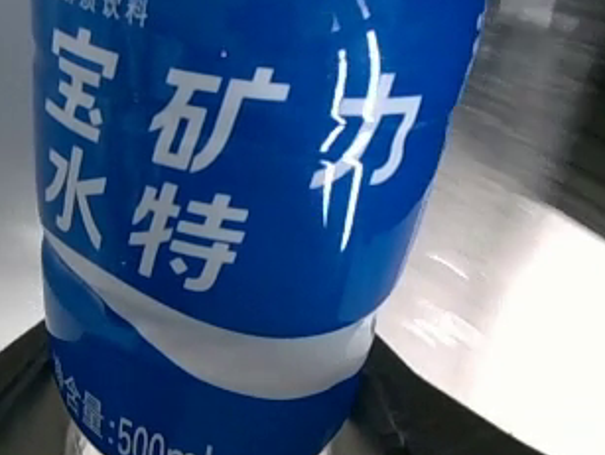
Looking through the camera, point (x=127, y=132) is about 84 mm away.
The distance from the camera to point (x=259, y=168) is 84 mm.
The camera is separated from point (x=590, y=180) by 210 mm.
The camera is separated from point (x=515, y=345) by 409 mm.
From the viewpoint of this photo, point (x=537, y=357) is 440 mm away.
From where the picture was taken, point (x=117, y=219) is about 89 mm away.
